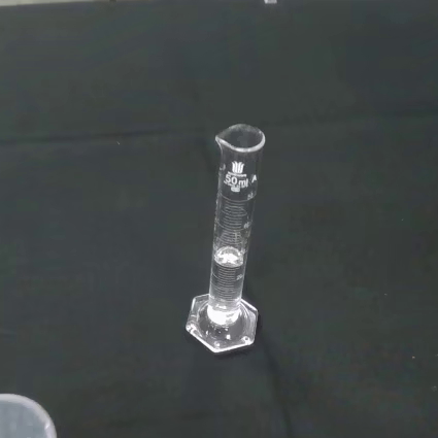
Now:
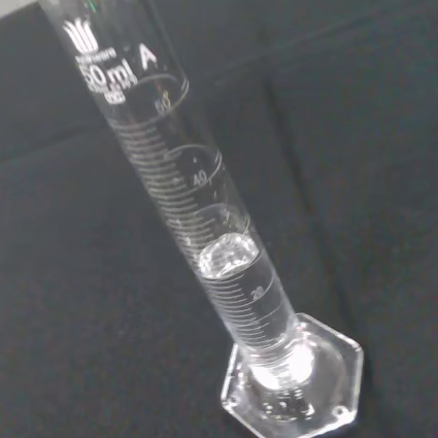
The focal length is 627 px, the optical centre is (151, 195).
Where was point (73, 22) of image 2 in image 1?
[238, 162]
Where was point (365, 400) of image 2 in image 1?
[257, 336]
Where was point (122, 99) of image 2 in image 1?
[238, 191]
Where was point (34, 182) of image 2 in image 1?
[35, 168]
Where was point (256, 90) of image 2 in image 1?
[197, 147]
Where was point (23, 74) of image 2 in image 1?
[5, 70]
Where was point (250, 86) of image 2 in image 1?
[193, 143]
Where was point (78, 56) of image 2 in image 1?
[230, 172]
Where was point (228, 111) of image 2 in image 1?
[179, 157]
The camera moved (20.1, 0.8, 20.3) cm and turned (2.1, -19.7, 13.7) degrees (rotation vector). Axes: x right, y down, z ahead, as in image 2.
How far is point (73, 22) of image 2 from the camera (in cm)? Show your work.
In image 1: (238, 162)
Lens distortion: small
Corrected for the turn = (238, 162) rotated by (-2.1, 19.7, -13.7) degrees = (467, 133)
Shift in x = 467 − 73 = 394 px
Pixels from centre = 467 − 151 = 316 px
Depth = (focal length × move right − pixels from centre × move ahead) / shift = (627 × 20.1 − 316 × 20.3) / 394 = (12602.7 − 6414.8) / 394 = 6187.9 / 394 = 15.7 cm
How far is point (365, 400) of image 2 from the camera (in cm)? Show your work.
In image 1: (257, 336)
Lens distortion: small
Corrected for the turn = (257, 336) rotated by (-2.1, 19.7, -13.7) degrees = (543, 320)
Shift in x = 543 − 365 = 178 px
Pixels from centre = 543 − 151 = 392 px
Depth = (focal length × move right − pixels from centre × move ahead) / shift = (627 × 20.1 − 392 × 20.3) / 178 = (12602.7 − 7957.6) / 178 = 4645.1 / 178 = 26.1 cm
